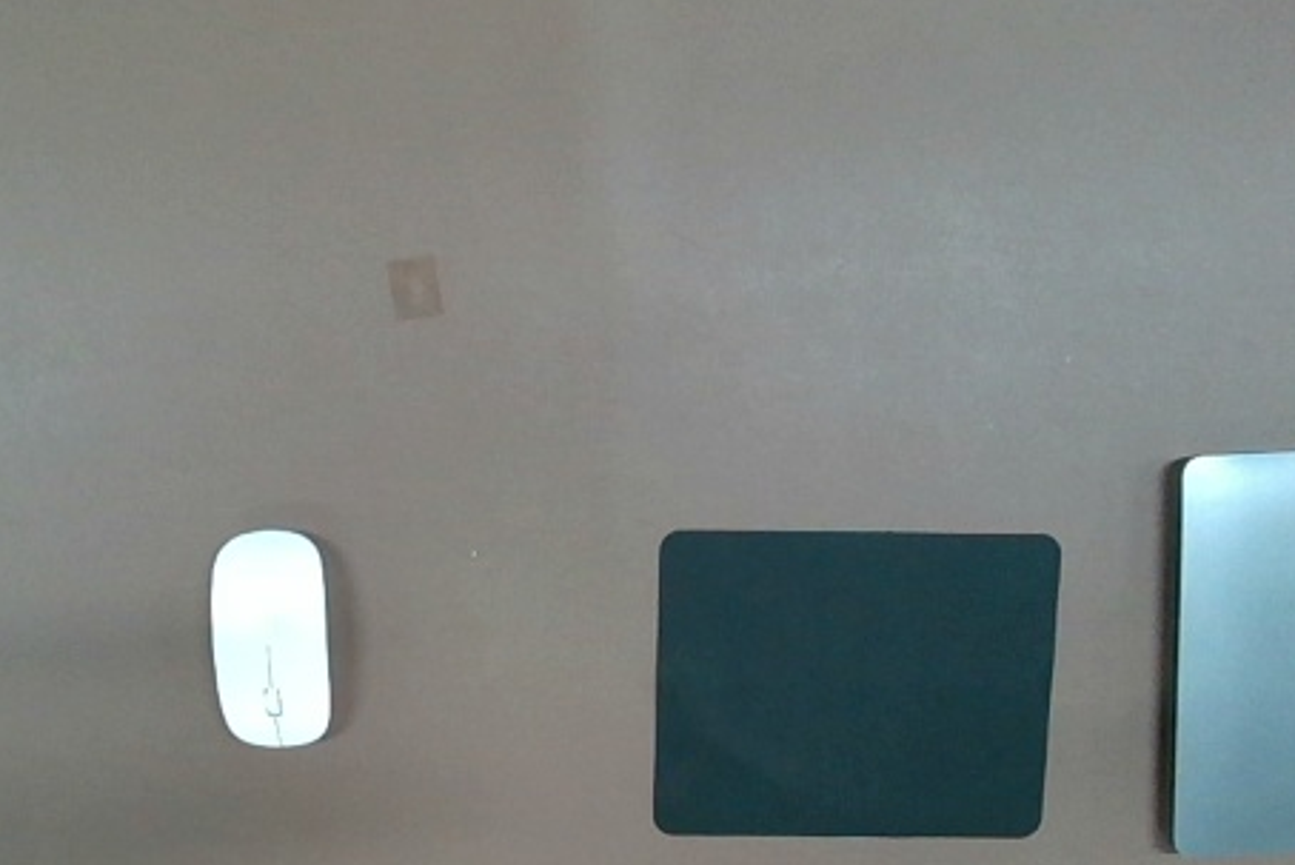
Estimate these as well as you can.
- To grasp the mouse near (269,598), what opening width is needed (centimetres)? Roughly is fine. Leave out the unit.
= 6
